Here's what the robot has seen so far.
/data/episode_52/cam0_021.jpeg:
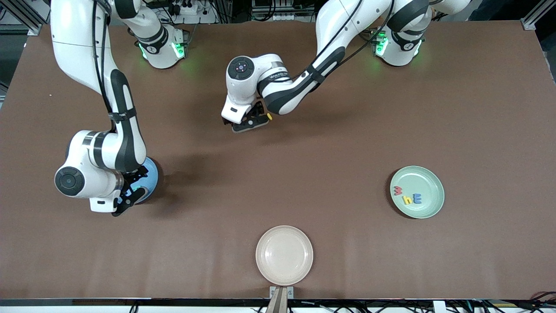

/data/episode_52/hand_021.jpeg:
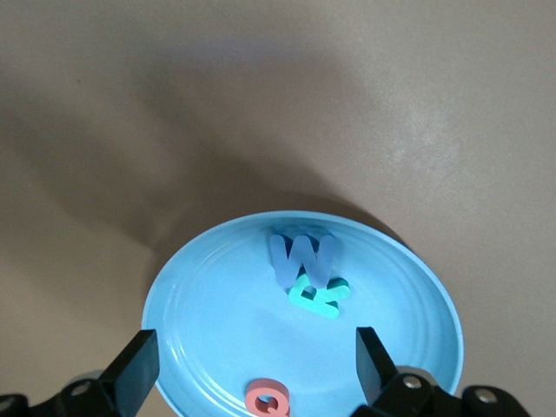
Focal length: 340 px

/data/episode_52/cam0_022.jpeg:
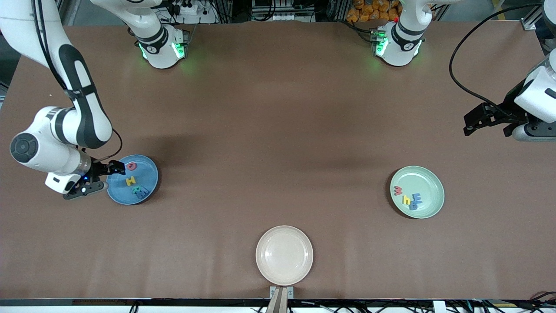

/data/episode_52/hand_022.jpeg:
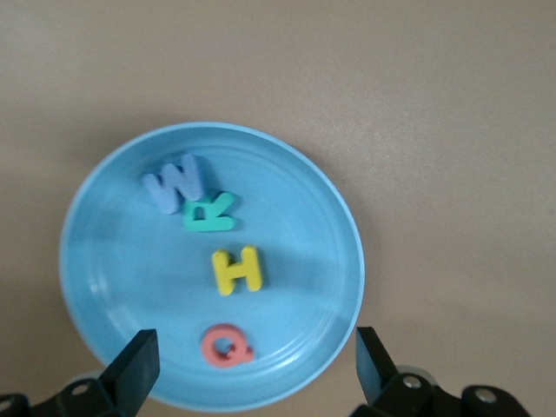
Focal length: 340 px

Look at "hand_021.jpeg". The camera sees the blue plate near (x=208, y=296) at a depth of 22.2 cm.
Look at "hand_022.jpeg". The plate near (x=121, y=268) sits 23.7 cm from the camera.
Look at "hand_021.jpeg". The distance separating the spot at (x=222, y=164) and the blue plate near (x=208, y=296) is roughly 8.8 cm.
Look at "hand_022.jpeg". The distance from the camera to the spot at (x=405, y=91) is 21.7 cm.
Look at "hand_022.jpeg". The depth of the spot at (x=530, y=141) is 22.1 cm.
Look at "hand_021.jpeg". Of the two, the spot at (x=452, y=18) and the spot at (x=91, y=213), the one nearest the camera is the spot at (x=452, y=18).
